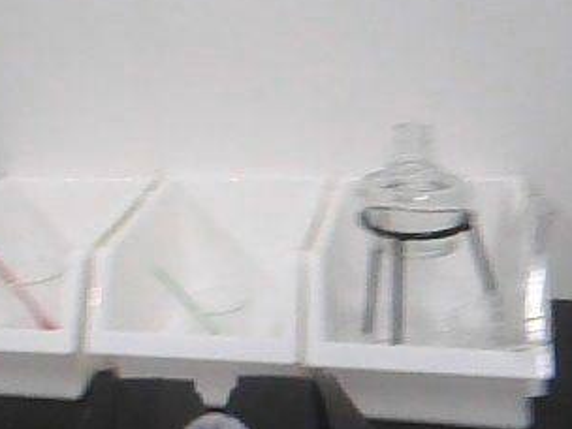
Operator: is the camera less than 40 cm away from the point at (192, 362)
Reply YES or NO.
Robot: NO.
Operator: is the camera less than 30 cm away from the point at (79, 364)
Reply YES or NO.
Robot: NO.
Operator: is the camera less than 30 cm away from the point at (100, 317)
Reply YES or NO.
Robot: NO.
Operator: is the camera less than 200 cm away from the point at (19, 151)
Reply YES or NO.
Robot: YES.
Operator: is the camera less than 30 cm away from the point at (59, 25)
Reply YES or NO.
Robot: NO.
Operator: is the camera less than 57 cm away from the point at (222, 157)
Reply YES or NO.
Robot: NO.
